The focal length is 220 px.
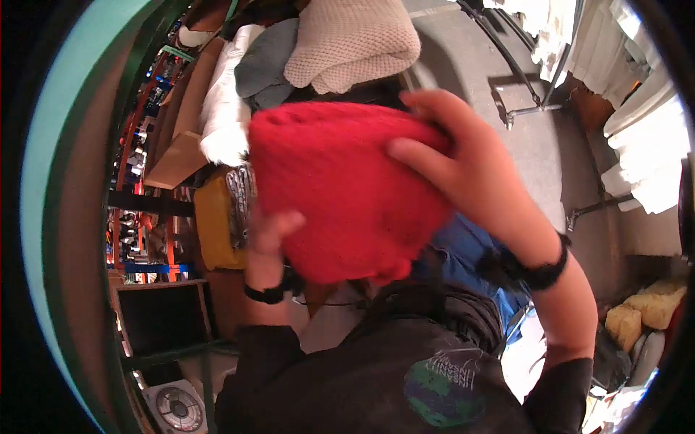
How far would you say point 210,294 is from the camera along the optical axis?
44.30 inches

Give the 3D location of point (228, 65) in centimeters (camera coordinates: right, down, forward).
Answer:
(-44.4, -49.3, 54.3)

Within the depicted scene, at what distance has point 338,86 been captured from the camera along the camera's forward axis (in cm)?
45.9

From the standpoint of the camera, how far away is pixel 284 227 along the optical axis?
23.0cm

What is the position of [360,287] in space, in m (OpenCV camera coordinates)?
(0.007, 0.252, 0.683)

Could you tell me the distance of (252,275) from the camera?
11.69 inches

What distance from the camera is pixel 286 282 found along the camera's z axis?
13.00 inches

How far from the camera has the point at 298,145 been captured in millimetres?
156

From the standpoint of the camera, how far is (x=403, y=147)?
0.530 feet

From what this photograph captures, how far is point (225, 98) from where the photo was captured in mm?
538

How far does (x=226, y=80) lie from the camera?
0.530 metres
